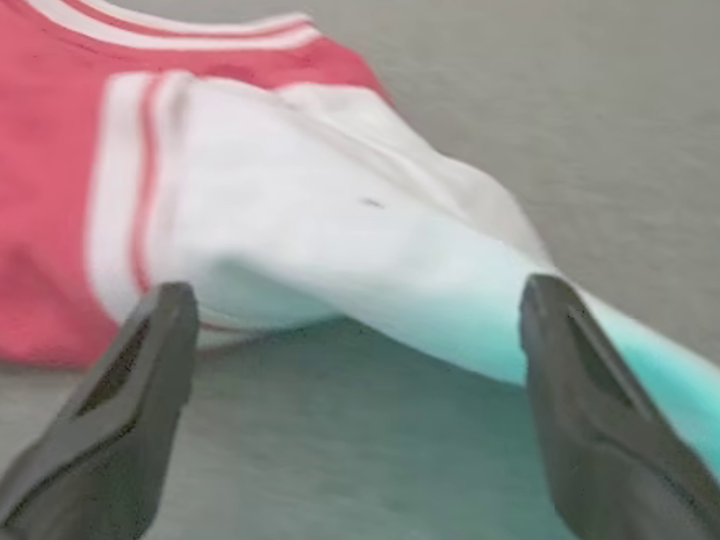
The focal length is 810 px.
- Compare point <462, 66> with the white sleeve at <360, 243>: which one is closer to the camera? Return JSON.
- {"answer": "white sleeve at <360, 243>"}
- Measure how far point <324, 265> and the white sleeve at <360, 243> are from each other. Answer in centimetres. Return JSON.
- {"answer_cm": 0.7}
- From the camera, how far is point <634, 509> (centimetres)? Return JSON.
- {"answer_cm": 7.5}
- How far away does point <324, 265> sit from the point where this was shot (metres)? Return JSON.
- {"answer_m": 0.137}
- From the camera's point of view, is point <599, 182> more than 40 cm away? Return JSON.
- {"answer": false}
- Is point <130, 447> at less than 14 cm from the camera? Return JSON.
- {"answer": true}
